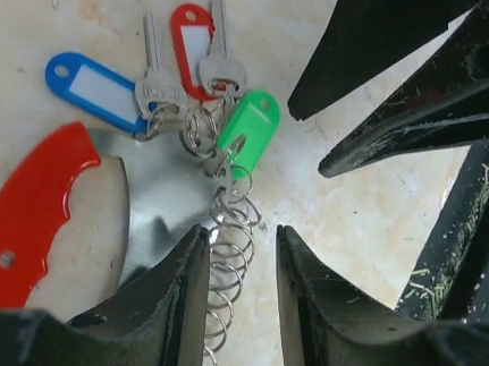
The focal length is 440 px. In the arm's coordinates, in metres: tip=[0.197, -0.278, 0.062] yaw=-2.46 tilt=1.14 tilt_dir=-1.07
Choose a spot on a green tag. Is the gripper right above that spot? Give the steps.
Green tag: at (255, 118)
Going straight down, the gripper lands at: (204, 249)
Gap right in the picture ~ 0.023 m
Gap up in the picture ~ 0.063 m
Picture right, in the arm's axes = (cos(yaw), sin(yaw)) = (cos(-2.46), sin(-2.46)) = (-0.777, -0.630)
Picture up, in the arm's axes = (-sin(yaw), cos(yaw)) = (0.630, -0.777)
Move = gap right * picture right + gap up * picture up = 0.023 * (-0.777, -0.630) + 0.063 * (0.630, -0.777) = (0.022, -0.063) m
Goal = tip + move = (0.197, -0.278) + (0.022, -0.063) = (0.219, -0.341) m
Distance to move = sqrt(0.022**2 + (-0.063)**2) = 0.067 m
Lined up (within 0.02 m)? 0.067 >= 0.02, so no
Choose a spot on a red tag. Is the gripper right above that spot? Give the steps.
Red tag: at (191, 22)
Going straight down, the gripper lands at: (204, 249)
Gap right in the picture ~ -0.010 m
Gap up in the picture ~ 0.106 m
Picture right, in the arm's axes = (cos(yaw), sin(yaw)) = (cos(-2.46), sin(-2.46)) = (-0.777, -0.630)
Picture up, in the arm's axes = (-sin(yaw), cos(yaw)) = (0.630, -0.777)
Move = gap right * picture right + gap up * picture up = -0.010 * (-0.777, -0.630) + 0.106 * (0.630, -0.777) = (0.075, -0.076) m
Goal = tip + move = (0.197, -0.278) + (0.075, -0.076) = (0.272, -0.354) m
Distance to move = sqrt(0.075**2 + (-0.076)**2) = 0.107 m
Lined up (within 0.02 m)? 0.107 >= 0.02, so no
